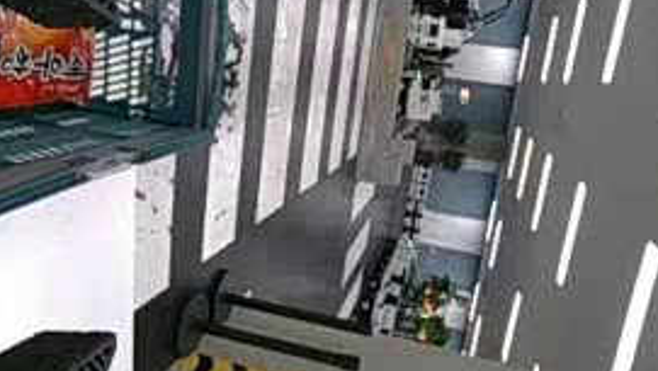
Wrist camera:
Estimate how far from the lens the surface at column 190, row 120 is. In metres, please. Answer in a sentence.
Looking through the camera, the surface at column 190, row 120 is about 0.50 m away.

Range to the surface at column 438, row 219, in metres? Answer in a sentence.
The distance between the lens and the surface at column 438, row 219 is 14.99 m.

What's the distance from my viewpoint to the surface at column 423, row 88, in metres? Answer in a sentence.
The surface at column 423, row 88 has a depth from the camera of 9.40 m.

The surface at column 457, row 42 — depth, in metres? Answer in a sentence.
From the lens, the surface at column 457, row 42 is about 9.58 m away.

Quick one: the surface at column 379, row 192 or the surface at column 227, row 260, which is farther out from the camera? Answer in a sentence.
Comparing the surface at column 379, row 192 and the surface at column 227, row 260, the more distant object is the surface at column 379, row 192.

For this image, determine the depth of the surface at column 528, row 282. In metres, please. Answer in a sentence.
The depth of the surface at column 528, row 282 is 8.18 m.

